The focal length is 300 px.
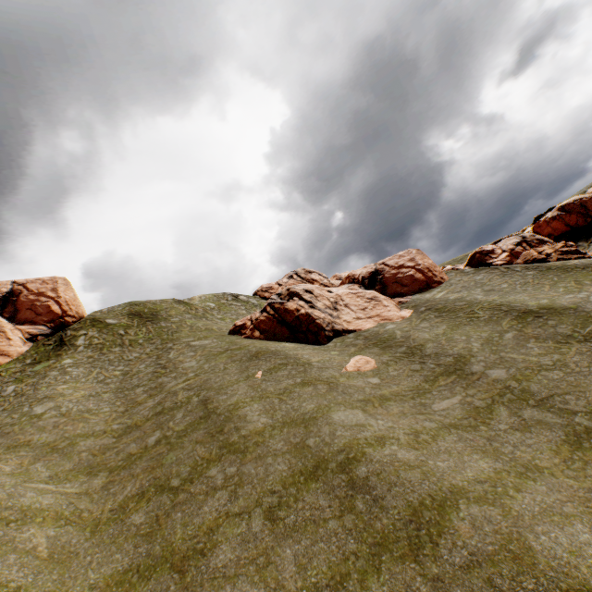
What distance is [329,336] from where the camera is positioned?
89.5 ft

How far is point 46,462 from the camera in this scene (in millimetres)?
15406

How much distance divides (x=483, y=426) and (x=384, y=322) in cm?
1479

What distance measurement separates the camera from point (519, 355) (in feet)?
54.6

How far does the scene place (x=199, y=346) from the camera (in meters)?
29.9

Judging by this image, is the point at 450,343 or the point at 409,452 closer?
the point at 409,452

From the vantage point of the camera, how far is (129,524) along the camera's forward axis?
11.4m

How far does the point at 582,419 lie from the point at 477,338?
26.5ft

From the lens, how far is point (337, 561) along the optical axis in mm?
8555

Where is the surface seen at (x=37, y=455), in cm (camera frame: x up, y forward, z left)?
(-862, 1600, 1398)

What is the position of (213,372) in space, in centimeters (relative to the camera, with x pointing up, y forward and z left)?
(-589, 2283, 638)

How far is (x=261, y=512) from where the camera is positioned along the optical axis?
10469 millimetres

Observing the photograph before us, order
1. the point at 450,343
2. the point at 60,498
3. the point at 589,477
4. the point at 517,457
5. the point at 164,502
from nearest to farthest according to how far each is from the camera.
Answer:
1. the point at 589,477
2. the point at 517,457
3. the point at 164,502
4. the point at 60,498
5. the point at 450,343

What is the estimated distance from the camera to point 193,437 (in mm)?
15305

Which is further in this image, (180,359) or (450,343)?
(180,359)

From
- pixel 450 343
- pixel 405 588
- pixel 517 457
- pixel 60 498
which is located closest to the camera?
pixel 405 588

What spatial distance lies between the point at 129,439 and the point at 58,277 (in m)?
36.5

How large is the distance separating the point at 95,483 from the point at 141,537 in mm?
5075

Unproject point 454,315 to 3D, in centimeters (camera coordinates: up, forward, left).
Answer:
(-160, 2386, -1279)

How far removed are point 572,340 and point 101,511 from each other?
24.6 meters

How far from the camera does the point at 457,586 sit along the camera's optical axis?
24.2ft

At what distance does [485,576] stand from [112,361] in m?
32.1

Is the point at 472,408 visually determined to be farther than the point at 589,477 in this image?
Yes
